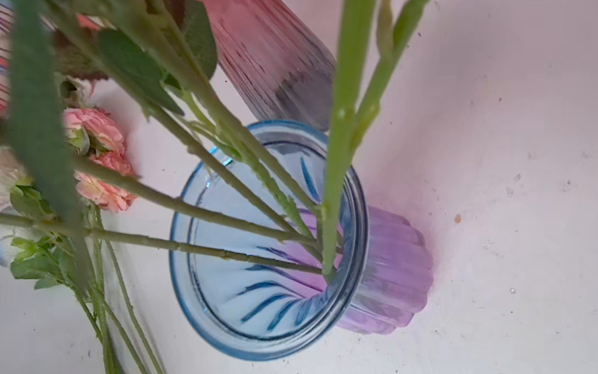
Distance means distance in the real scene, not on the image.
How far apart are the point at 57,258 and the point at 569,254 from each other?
0.613 m

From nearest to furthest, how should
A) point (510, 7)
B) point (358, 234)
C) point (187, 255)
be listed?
point (358, 234), point (187, 255), point (510, 7)

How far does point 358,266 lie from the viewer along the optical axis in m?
0.141

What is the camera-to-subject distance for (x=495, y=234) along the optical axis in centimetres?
31.2

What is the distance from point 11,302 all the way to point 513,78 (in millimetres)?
726

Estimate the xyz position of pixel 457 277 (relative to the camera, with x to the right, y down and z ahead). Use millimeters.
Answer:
(146, 79, 317)

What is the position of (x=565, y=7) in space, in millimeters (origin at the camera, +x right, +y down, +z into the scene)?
(254, -159, 338)

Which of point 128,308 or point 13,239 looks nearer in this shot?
point 128,308

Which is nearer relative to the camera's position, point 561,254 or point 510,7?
point 561,254

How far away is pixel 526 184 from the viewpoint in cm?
31.1

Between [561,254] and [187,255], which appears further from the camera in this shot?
[561,254]

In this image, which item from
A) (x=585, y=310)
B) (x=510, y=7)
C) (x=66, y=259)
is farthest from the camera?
(x=66, y=259)

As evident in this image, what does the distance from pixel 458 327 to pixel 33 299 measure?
1.928 feet

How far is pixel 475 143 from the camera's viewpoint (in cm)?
34.3

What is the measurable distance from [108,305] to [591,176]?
22.15 inches

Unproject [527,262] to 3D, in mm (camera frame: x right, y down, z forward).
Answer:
(200, 62, 293)

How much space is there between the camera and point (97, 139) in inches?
20.46

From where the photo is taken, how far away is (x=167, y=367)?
437 mm

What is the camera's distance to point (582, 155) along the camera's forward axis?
0.297 meters

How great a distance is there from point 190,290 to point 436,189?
25.6 cm

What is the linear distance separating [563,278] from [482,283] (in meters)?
0.065

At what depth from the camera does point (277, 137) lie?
178 mm

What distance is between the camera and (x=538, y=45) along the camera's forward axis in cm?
34.0
